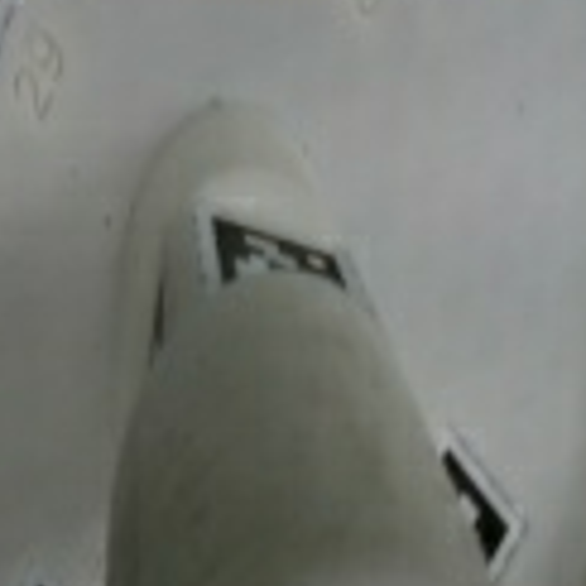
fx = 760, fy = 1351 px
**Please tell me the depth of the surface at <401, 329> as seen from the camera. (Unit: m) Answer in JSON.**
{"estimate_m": 0.160}

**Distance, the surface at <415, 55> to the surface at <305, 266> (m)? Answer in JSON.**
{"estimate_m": 0.049}

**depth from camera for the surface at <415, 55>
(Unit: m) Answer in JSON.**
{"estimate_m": 0.148}

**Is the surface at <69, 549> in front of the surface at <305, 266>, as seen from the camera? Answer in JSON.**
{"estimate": false}

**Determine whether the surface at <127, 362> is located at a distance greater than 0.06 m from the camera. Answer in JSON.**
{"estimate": true}

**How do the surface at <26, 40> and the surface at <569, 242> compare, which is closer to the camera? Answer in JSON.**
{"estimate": "surface at <26, 40>"}

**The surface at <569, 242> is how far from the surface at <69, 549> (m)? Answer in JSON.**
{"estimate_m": 0.111}

